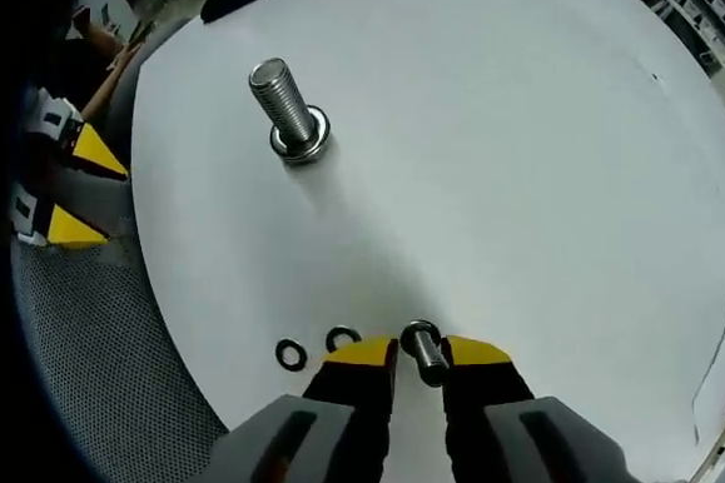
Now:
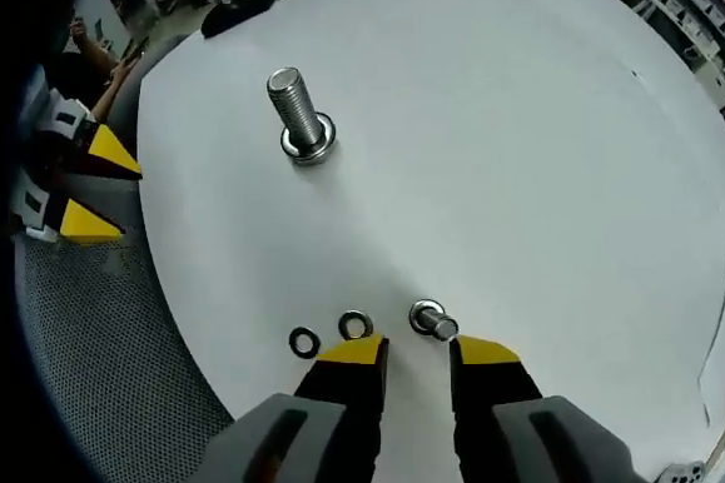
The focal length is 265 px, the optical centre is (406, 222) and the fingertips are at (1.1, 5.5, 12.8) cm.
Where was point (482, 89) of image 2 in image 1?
[495, 83]
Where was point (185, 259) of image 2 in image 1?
[177, 262]
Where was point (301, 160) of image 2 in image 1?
[292, 159]
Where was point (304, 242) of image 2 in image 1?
[295, 248]
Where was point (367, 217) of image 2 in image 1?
[364, 222]
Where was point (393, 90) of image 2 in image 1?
[398, 80]
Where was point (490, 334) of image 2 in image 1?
[481, 335]
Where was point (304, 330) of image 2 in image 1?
[290, 342]
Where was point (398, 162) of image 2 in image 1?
[400, 161]
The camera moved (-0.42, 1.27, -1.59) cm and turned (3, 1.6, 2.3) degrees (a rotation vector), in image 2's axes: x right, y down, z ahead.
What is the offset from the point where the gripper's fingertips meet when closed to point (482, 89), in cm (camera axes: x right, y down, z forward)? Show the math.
Same point in image 1: (495, 83)
Lens distortion: too large to triangulate
Depth ≈ 19.2 cm
Right of the camera ≈ 6.3 cm
Down from the camera ≈ -11.0 cm
From the fingertips = (right, down, depth) - fingertips = (6.3, -11.0, 19.2) - (1.1, 5.5, 12.8) = (5.2, -16.5, 6.4) cm
Would the fingertips close on that exact spot? no
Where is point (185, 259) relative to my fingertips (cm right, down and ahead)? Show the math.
Same point in image 1: (177, 262)
Lens distortion: too large to triangulate
Depth ≈ 14.3 cm
Right of the camera ≈ -16.2 cm
Down from the camera ≈ 2.7 cm
From the fingertips = (right, down, depth) - fingertips = (-16.2, 2.7, 14.3) - (1.1, 5.5, 12.8) = (-17.3, -2.8, 1.5) cm
Would the fingertips close on that exact spot? no
